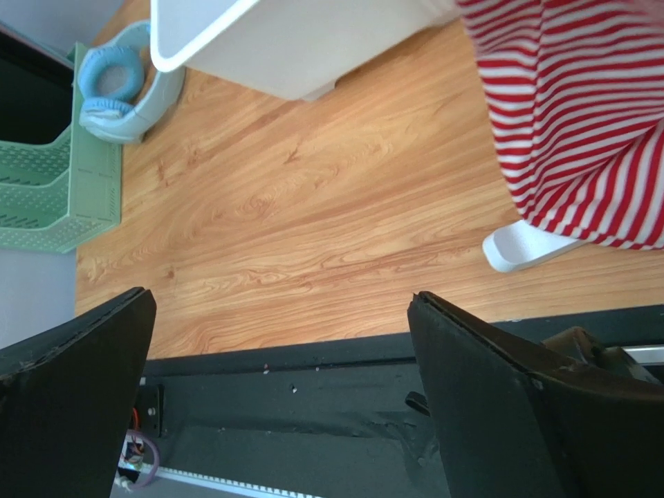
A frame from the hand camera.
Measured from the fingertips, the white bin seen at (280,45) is 277 mm away.
